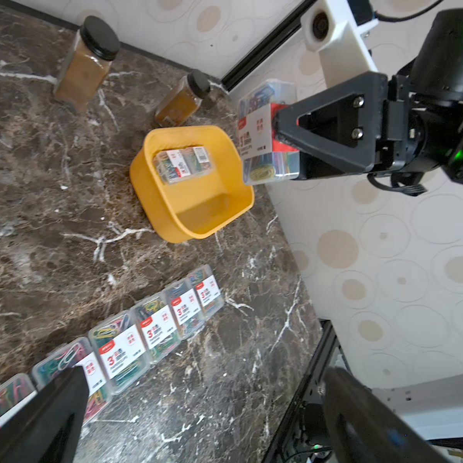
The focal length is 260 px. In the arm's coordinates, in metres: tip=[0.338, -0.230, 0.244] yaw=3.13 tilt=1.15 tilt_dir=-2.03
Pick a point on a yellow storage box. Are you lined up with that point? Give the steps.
Yellow storage box: pixel (190, 208)
Going straight down, the gripper lands at: (38, 381)
Offset right in the picture ≈ 0.181 m
Offset up in the picture ≈ 0.259 m
Picture right, in the arm's axes = (cos(yaw), sin(yaw)) = (cos(3.13), sin(3.13)) = (-1.000, 0.012)
Picture up, in the arm's axes = (-sin(yaw), cos(yaw)) = (-0.012, -1.000)
Move = offset right × picture right + offset up × picture up = 0.181 × (-1.000, 0.012) + 0.259 × (-0.012, -1.000) = (-0.184, -0.257) m
Target = tip + move = (0.338, -0.230) + (-0.184, -0.257) = (0.154, -0.487) m
Distance to move = √((-0.184)² + (-0.257)²) = 0.316 m
Lined up (within 0.02 m)? 0.316 ≥ 0.02, so no
